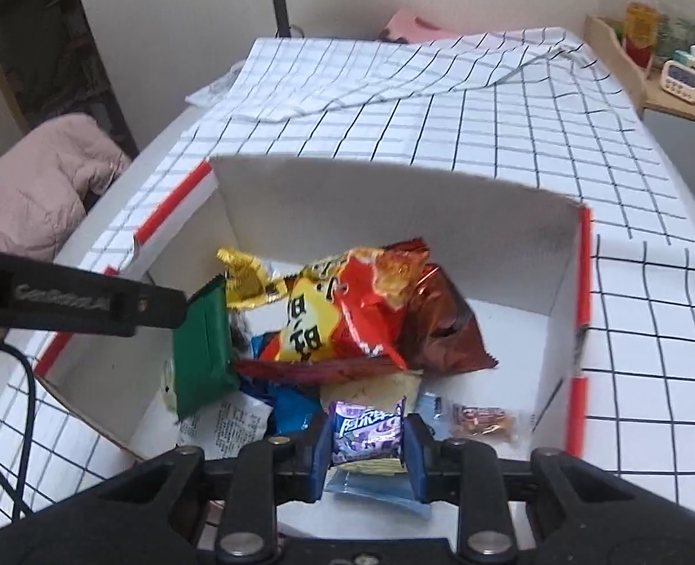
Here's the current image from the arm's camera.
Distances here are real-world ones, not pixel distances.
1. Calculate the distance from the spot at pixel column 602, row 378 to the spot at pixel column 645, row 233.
192 mm
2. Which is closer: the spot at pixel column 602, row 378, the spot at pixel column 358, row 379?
the spot at pixel column 358, row 379
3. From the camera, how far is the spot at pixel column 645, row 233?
347 mm
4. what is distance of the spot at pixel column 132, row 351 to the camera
271 mm
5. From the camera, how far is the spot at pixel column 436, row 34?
793 mm
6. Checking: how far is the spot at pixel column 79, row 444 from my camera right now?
277 mm
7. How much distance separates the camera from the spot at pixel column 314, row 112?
581 mm
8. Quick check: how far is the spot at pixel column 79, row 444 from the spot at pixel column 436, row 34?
945 mm
